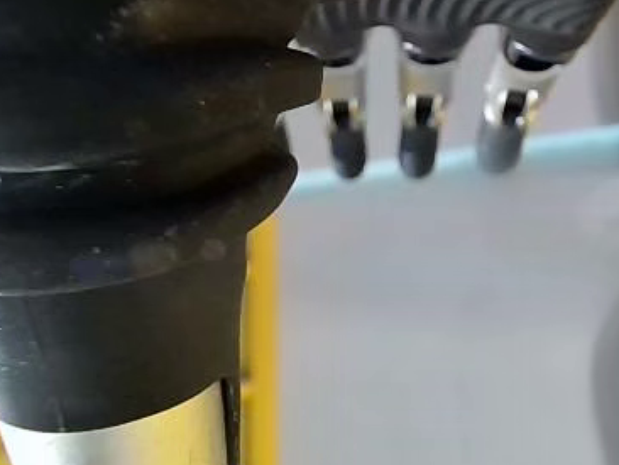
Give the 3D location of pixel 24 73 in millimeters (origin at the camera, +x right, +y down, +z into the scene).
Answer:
(-24, -13, 45)

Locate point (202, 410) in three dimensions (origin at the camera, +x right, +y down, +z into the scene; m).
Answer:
(-0.014, 0.024, 0.071)

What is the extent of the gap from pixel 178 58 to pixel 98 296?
27 mm

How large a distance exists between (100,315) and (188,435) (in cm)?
2.2

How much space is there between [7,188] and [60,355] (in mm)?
19

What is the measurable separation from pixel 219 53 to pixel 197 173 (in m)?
0.014

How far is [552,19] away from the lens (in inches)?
2.89

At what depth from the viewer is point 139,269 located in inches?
2.18

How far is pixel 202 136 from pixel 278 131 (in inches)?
0.91

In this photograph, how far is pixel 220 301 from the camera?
0.219ft

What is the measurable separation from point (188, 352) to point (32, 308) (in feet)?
0.059

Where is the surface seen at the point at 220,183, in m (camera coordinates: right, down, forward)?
(-0.010, -0.006, 0.061)

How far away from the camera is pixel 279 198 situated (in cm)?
6.8

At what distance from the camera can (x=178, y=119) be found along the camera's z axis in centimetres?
5.1

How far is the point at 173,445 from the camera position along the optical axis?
69mm

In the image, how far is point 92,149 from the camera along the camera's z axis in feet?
0.162

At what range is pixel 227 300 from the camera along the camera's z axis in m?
0.068

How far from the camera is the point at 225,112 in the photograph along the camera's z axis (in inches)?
2.11
